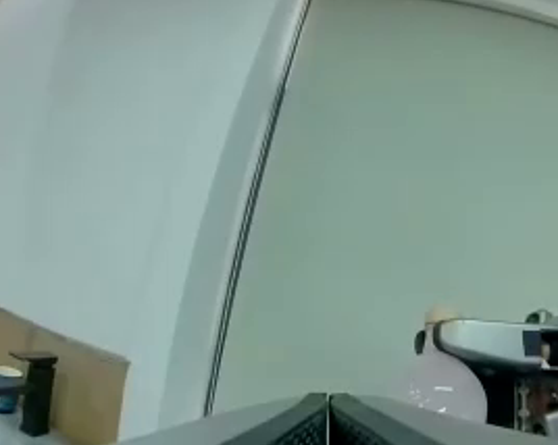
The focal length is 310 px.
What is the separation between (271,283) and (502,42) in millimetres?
1362

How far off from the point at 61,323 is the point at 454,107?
4.452ft

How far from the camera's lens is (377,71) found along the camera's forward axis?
1068 mm

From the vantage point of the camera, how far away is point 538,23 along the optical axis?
41.39 inches

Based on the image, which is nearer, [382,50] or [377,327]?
[377,327]

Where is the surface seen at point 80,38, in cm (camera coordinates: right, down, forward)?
(-87.8, -79.9, 118.0)

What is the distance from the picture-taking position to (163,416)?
578mm

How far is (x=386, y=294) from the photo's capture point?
797 millimetres

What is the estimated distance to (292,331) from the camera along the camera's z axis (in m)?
0.802

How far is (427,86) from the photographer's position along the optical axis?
1014mm

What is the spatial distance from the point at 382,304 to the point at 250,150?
1.923 feet

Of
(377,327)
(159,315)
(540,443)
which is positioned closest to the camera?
(540,443)

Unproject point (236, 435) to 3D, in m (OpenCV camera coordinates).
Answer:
(-0.013, 0.058, 0.076)

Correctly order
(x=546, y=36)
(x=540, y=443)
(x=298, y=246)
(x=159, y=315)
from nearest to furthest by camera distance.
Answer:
(x=540, y=443) → (x=159, y=315) → (x=298, y=246) → (x=546, y=36)

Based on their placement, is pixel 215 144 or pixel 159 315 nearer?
pixel 159 315

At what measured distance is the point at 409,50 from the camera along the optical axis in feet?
3.559

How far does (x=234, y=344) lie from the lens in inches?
32.14

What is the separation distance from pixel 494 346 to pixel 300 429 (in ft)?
0.566

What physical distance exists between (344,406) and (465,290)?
84.5 cm

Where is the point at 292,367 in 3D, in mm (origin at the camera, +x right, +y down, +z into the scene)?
(29, 378, 769)

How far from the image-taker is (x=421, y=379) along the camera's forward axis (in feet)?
0.607

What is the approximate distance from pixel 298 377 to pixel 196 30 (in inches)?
45.14

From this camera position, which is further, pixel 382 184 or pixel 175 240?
pixel 382 184
